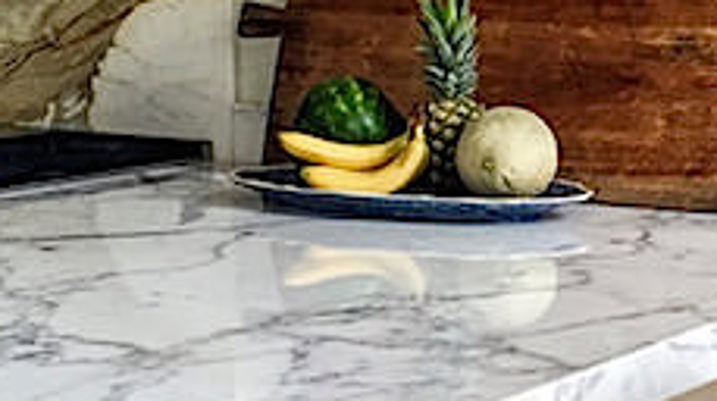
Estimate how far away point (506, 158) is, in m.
2.762
